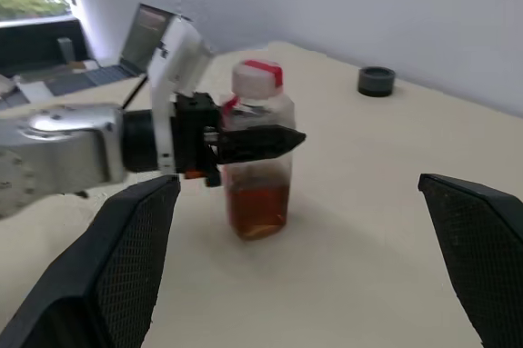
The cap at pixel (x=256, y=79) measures 1.4 in across.
